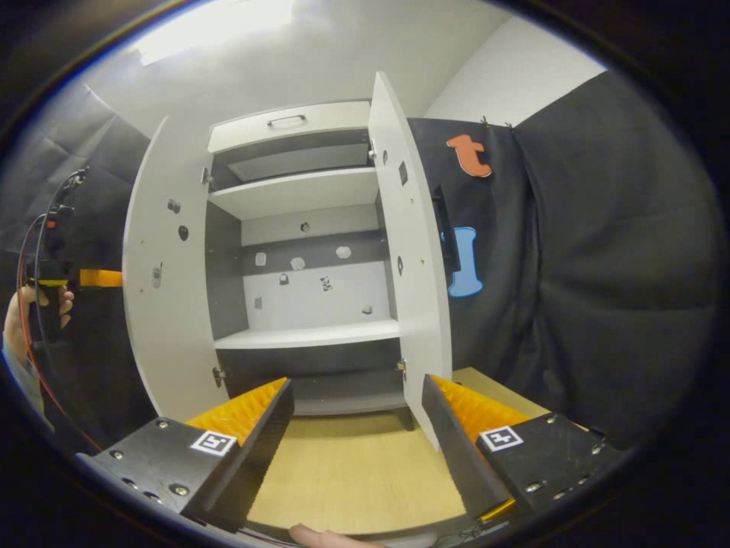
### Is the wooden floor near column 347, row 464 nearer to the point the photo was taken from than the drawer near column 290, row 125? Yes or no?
yes

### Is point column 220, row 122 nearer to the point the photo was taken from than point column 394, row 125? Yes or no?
no

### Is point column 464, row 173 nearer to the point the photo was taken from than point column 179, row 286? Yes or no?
no

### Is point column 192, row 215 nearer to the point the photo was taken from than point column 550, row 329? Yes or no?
yes

